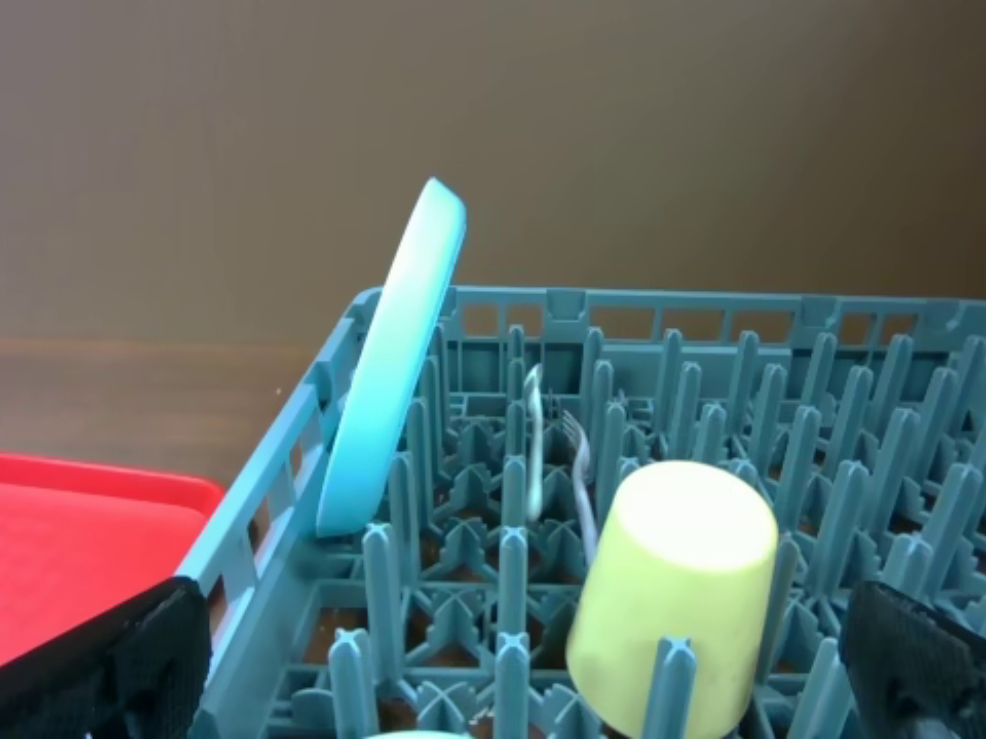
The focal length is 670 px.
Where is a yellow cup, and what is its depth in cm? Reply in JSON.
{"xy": [680, 575], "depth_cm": 21.6}
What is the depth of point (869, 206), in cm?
57.8
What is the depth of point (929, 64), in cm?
53.0
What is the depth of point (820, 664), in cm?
21.7
